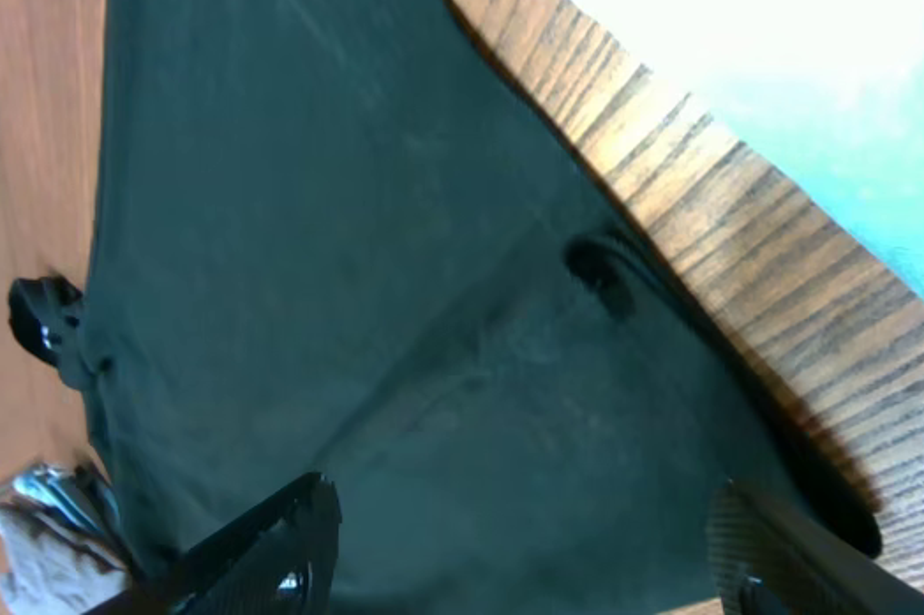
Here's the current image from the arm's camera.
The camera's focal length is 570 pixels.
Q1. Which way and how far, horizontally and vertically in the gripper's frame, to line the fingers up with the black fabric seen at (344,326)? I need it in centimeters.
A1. Left by 7.4 cm, down by 3.9 cm.

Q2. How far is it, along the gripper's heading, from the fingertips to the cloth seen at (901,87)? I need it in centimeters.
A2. 1.9 cm.

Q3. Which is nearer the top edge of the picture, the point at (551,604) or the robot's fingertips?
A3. The robot's fingertips.

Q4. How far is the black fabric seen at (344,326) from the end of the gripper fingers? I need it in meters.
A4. 0.161 m.

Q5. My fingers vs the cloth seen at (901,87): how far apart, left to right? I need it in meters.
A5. Right by 0.057 m.

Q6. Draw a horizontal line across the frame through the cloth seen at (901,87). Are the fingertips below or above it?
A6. Below.

